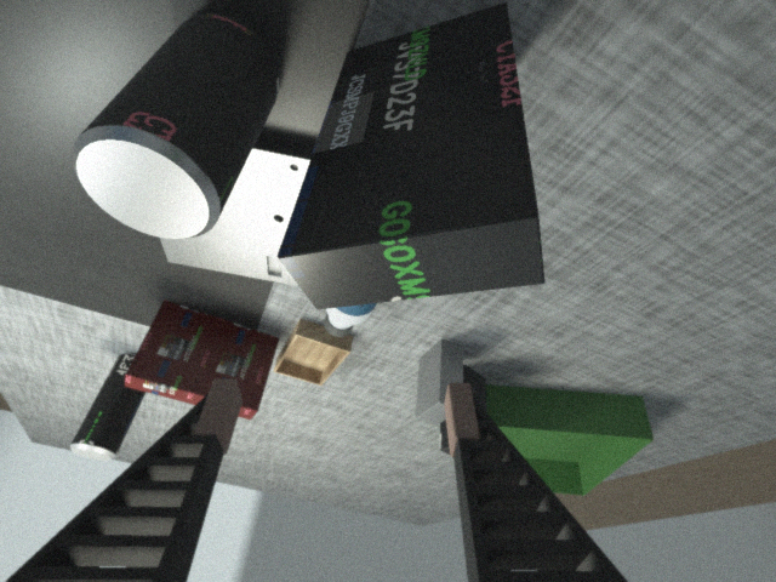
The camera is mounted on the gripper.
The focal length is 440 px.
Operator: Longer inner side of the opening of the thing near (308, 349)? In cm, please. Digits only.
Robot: 10.3
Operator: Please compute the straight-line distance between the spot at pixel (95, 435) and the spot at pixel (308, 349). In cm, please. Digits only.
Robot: 28.1
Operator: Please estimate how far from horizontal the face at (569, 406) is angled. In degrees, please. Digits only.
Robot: 90
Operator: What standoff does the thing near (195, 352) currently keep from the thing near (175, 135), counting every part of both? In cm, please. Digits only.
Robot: 27.4
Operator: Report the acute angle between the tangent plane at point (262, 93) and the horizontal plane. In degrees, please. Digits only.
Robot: 90
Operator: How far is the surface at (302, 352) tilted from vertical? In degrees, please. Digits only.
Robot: 90
